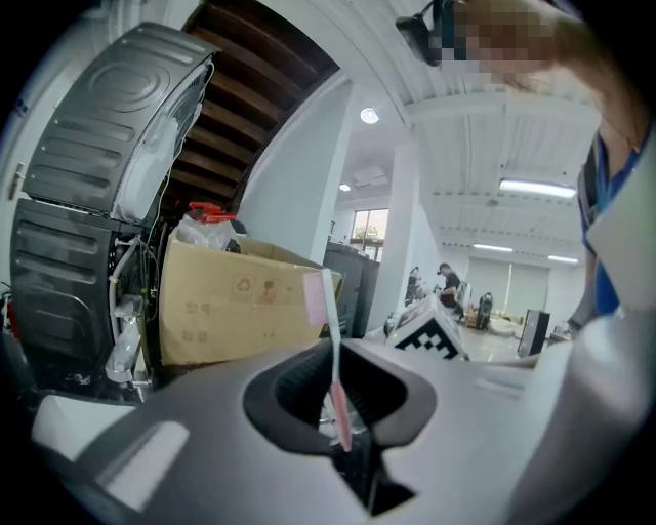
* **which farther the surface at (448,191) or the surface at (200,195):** the surface at (448,191)
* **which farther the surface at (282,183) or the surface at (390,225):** the surface at (390,225)
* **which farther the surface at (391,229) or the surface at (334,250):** the surface at (391,229)
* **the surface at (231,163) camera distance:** 1.45 meters
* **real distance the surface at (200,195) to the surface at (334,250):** 1.99 meters
